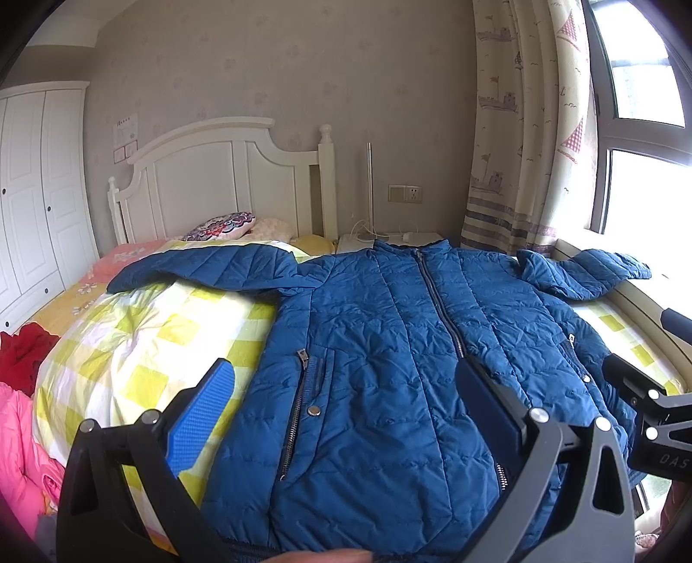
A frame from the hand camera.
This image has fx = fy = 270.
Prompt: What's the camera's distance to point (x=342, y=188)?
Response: Around 1204 mm.

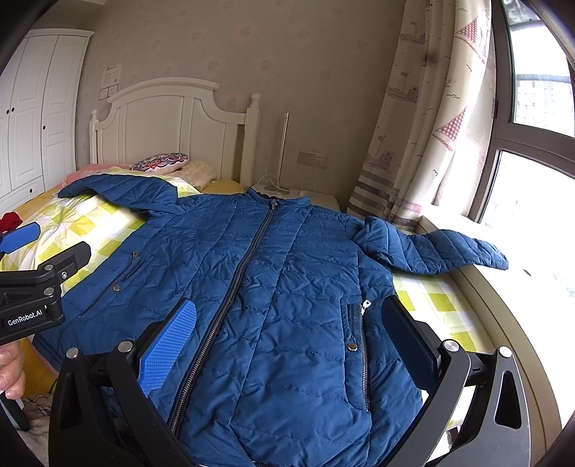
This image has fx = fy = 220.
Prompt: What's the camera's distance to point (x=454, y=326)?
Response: Around 289 mm.

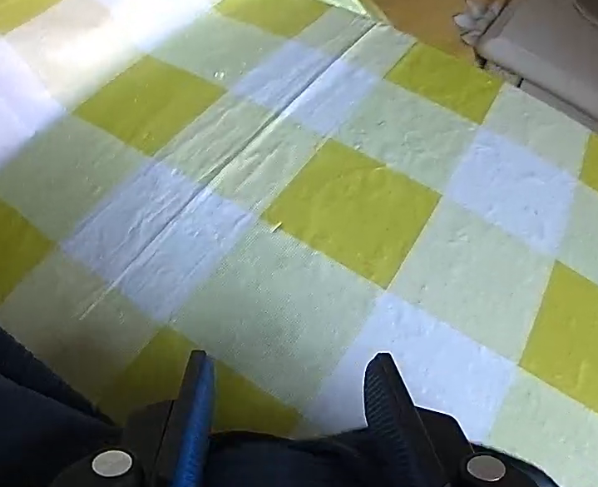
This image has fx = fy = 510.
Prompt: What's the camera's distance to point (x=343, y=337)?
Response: Around 158 mm.

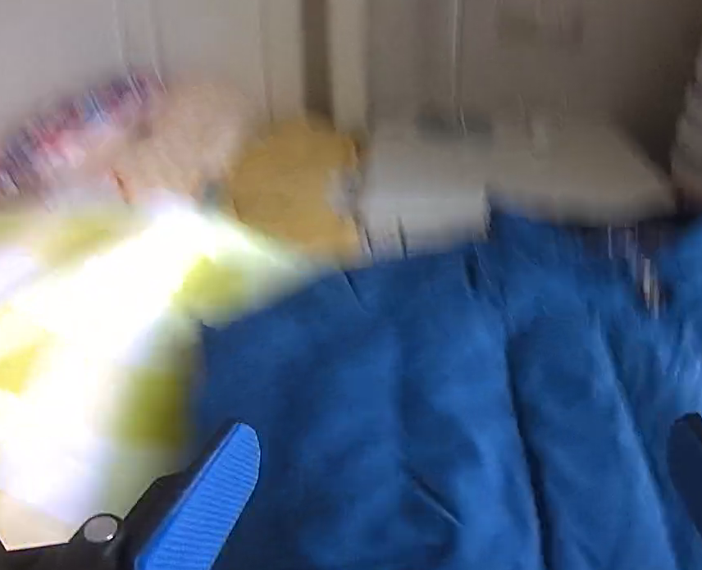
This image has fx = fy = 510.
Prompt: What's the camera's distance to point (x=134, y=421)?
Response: Around 253 mm.

